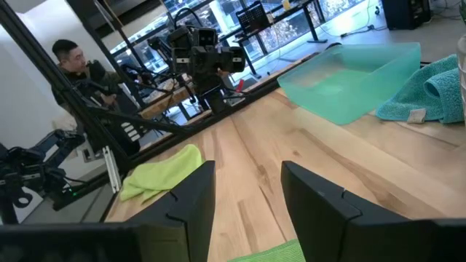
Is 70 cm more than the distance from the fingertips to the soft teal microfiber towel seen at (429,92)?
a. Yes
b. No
a
